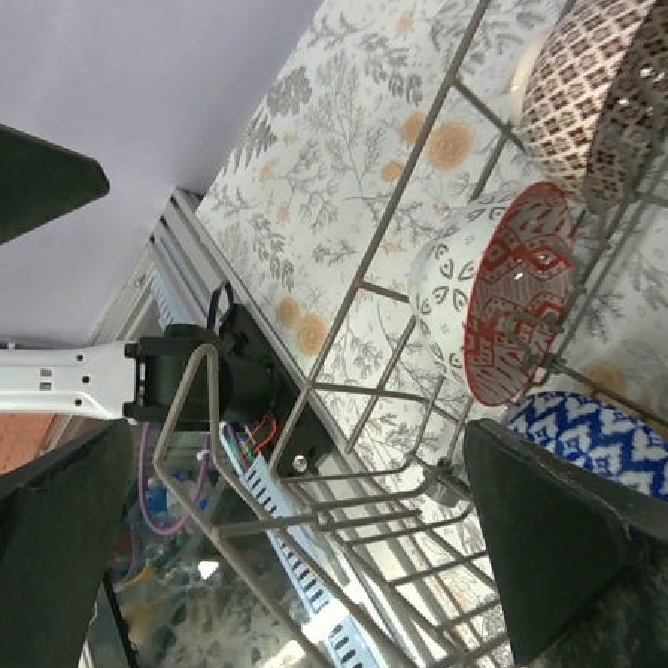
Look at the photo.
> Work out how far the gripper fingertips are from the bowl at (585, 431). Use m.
0.178 meters
